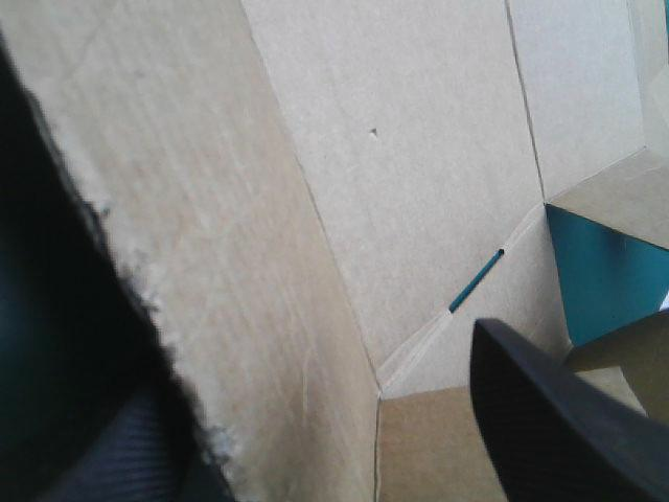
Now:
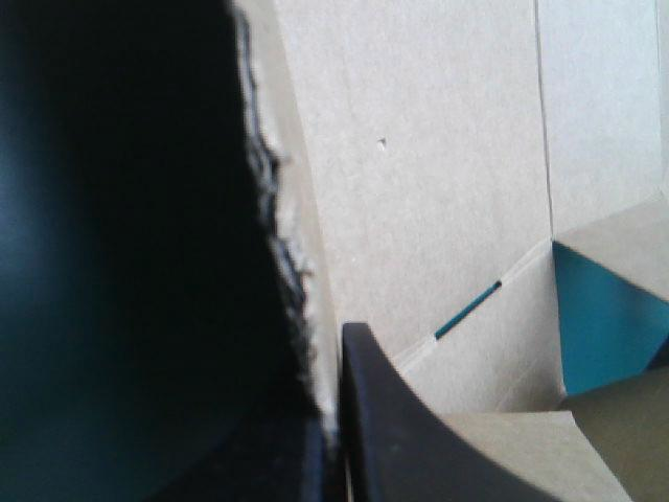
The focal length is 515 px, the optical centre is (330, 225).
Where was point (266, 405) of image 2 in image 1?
on the gripper
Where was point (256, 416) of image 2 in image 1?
on the gripper
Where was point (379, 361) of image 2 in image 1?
on the gripper
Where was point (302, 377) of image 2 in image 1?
on the gripper
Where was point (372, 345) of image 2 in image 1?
on the gripper
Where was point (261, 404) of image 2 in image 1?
on the gripper
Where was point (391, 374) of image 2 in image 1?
on the gripper
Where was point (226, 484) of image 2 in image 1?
on the gripper
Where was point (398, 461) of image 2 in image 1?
on the gripper
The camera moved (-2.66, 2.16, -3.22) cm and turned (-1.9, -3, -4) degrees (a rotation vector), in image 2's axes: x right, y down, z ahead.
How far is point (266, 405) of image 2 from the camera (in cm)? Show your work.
Same point in image 1: it moves with the camera, so can't triangulate
Depth ~ 8.3 cm
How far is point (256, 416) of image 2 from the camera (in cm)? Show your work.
Same point in image 1: it moves with the camera, so can't triangulate
Depth ~ 8.0 cm
